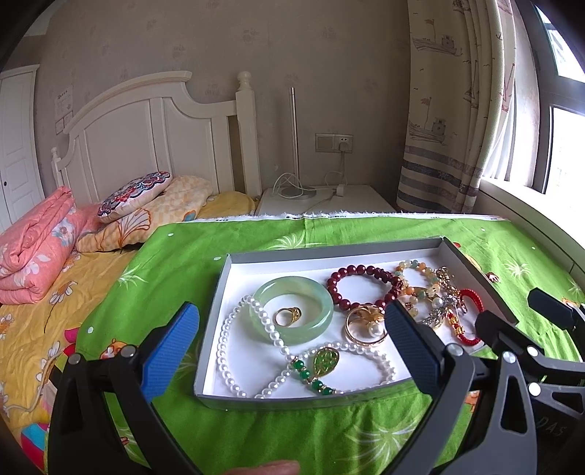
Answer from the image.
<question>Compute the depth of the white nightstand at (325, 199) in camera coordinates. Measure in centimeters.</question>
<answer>The white nightstand at (325, 199) sits about 87.5 centimeters away.</answer>
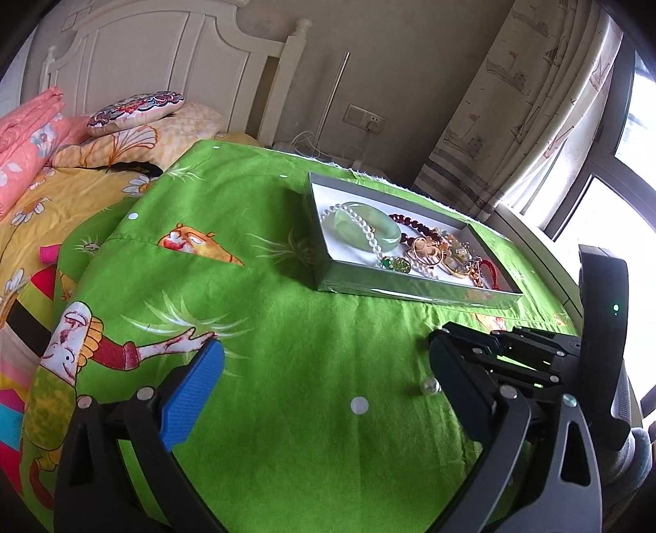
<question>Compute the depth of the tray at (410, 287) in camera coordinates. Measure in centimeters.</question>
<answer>The tray at (410, 287) sits about 21.1 centimeters away.</answer>
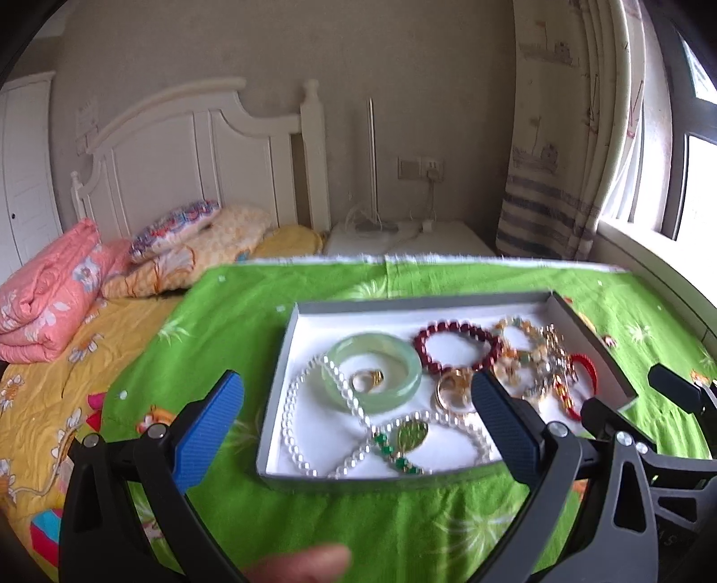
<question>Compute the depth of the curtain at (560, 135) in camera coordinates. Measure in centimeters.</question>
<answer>The curtain at (560, 135) sits about 52.1 centimeters away.</answer>
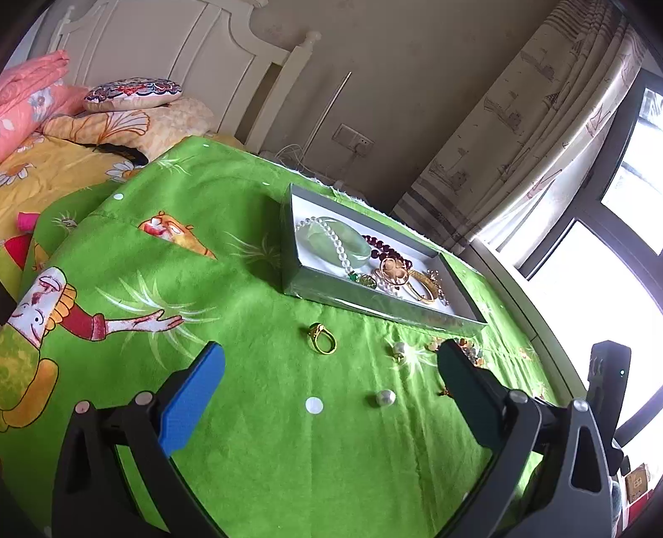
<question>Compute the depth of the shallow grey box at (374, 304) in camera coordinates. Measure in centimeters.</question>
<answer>The shallow grey box at (374, 304) sits about 23.2 centimeters away.</answer>
